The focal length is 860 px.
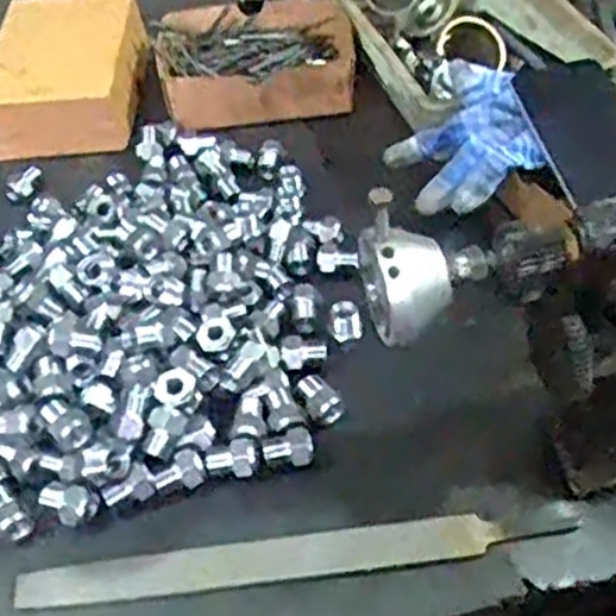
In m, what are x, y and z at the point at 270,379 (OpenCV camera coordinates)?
(-0.023, 0.045, 0.533)

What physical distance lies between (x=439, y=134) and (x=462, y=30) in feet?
0.47

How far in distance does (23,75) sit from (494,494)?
0.53 metres

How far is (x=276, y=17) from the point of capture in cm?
80.2

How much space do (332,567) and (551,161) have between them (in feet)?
1.10

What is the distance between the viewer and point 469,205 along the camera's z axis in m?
0.60

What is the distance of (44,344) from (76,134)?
0.26 meters

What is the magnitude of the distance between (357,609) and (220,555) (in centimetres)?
8.0

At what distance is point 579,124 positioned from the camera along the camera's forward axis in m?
0.66

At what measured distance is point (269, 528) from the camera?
48.9 cm

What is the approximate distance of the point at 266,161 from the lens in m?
0.71

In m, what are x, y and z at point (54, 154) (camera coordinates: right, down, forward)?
(-0.218, -0.132, 0.736)

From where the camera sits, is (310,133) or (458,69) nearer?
(458,69)

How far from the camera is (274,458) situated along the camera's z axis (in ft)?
1.64

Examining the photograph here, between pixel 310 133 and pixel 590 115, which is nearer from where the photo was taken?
pixel 590 115

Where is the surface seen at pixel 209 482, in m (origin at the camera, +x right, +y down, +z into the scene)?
(-0.056, 0.100, 0.494)

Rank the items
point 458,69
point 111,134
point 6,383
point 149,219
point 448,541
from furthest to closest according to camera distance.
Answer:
point 111,134 > point 458,69 > point 149,219 > point 6,383 > point 448,541

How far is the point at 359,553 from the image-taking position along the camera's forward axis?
18.44 inches

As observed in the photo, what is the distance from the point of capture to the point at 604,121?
659 millimetres

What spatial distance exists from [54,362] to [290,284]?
167 millimetres

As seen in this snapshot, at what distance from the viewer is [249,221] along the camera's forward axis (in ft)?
1.96

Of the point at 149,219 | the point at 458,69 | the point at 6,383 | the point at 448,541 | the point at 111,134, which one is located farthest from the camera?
the point at 111,134

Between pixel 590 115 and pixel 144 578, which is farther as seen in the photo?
pixel 590 115
